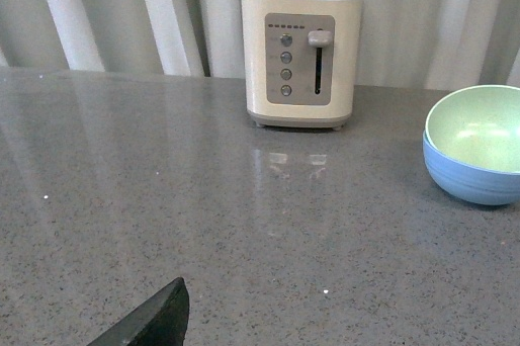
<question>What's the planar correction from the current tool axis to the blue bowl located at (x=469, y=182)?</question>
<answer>137 mm to the right / 99 mm down</answer>
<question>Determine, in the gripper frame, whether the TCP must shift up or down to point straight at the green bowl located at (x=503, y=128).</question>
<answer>down</answer>
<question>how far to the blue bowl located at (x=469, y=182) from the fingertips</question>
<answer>roughly 311 mm</answer>
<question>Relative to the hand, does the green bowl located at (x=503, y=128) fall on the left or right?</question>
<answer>right</answer>
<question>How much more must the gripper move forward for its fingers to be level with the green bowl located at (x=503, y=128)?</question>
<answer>roughly 354 mm</answer>
